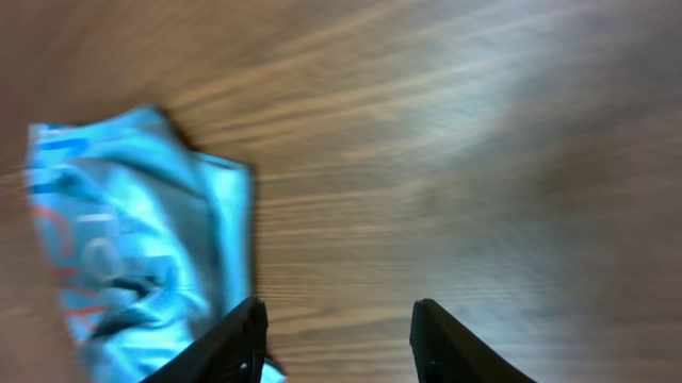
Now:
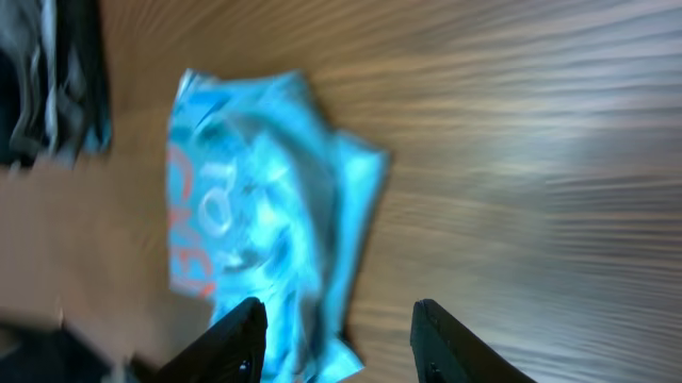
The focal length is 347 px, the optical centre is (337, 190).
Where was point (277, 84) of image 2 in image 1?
[129, 121]
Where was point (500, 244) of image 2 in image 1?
[360, 226]
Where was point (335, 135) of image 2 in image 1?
[197, 159]
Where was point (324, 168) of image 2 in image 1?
[192, 193]
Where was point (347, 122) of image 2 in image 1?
[207, 144]
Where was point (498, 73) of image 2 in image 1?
[318, 75]
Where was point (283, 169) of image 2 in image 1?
[147, 203]
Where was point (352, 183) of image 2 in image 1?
[222, 201]
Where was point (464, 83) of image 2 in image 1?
[294, 88]
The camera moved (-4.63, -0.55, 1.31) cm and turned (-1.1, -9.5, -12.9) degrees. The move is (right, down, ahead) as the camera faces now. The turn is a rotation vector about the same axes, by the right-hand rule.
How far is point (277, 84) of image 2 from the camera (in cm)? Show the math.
In image 1: (129, 121)
Lens distortion: small
Corrected for the turn = (129, 121) rotated by (1.1, 9.5, 12.9) degrees = (219, 84)
Shift in x = 219 − 277 = -58 px
Pixels from centre = 219 − 337 = -118 px
Depth = (focal length × move right − pixels from centre × move ahead) ÷ shift = (347 × (-4.63) − (-118) × 1.31) ÷ (-58) = (-1606.61 − (-154.58)) ÷ (-58) = -1452.03 ÷ (-58) = 25.0 cm
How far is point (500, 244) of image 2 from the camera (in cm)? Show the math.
In image 1: (360, 226)
Lens distortion: small
Corrected for the turn = (360, 226) rotated by (1.1, 9.5, 12.9) degrees = (410, 231)
Shift in x = 410 − 500 = -90 px
Pixels from centre = 410 − 337 = 73 px
Depth = (focal length × move right − pixels from centre × move ahead) ÷ shift = (347 × (-4.63) − 73 × 1.31) ÷ (-90) = (-1606.61 − 95.63) ÷ (-90) = -1702.24 ÷ (-90) = 18.9 cm
